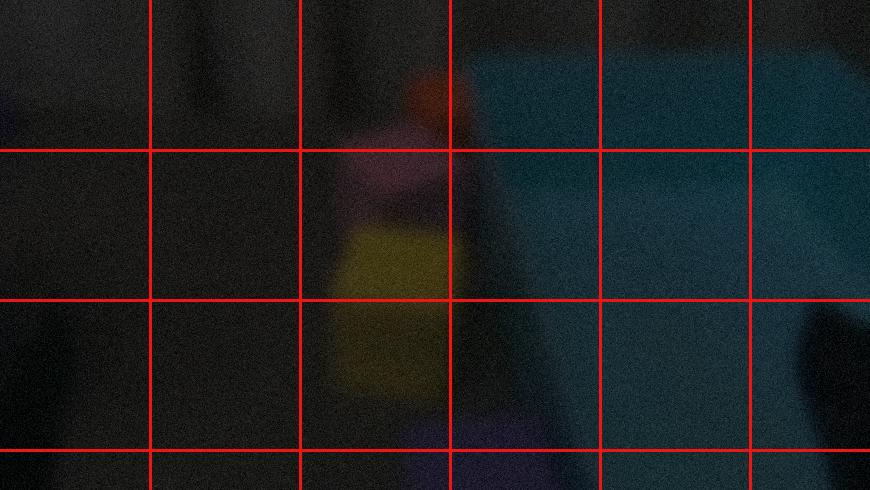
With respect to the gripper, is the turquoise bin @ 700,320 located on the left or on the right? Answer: right
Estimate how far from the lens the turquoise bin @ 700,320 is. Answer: 19.5 in
